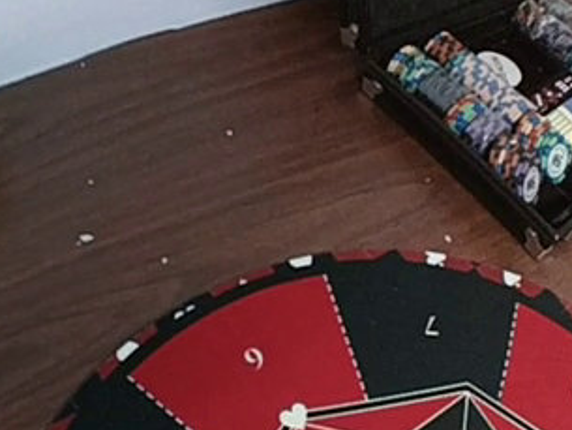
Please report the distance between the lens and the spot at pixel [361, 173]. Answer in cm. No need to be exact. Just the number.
47
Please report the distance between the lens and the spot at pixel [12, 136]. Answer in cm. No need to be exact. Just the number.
44
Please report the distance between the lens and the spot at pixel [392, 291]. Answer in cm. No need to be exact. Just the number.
41
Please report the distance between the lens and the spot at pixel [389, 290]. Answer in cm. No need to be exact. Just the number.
41
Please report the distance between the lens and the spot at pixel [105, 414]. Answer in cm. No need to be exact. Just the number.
33
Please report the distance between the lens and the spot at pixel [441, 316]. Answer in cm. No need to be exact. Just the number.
40
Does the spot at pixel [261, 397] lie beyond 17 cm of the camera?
yes
